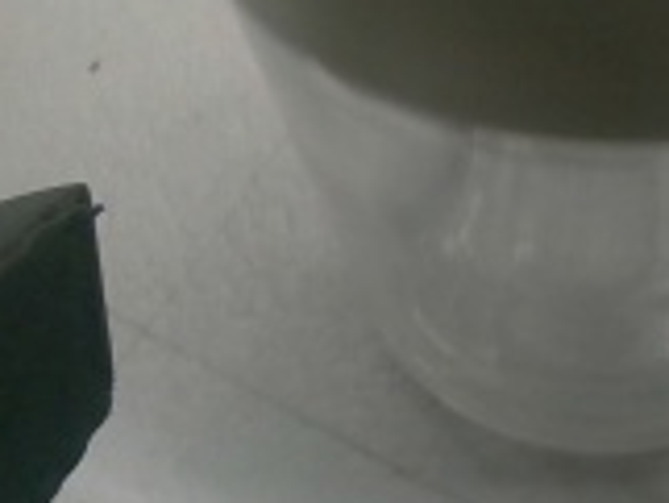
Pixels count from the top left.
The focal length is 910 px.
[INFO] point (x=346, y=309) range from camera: 168 millimetres
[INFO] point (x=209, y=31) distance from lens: 207 millimetres
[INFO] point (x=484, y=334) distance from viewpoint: 158 millimetres
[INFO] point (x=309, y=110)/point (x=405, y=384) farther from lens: point (x=309, y=110)
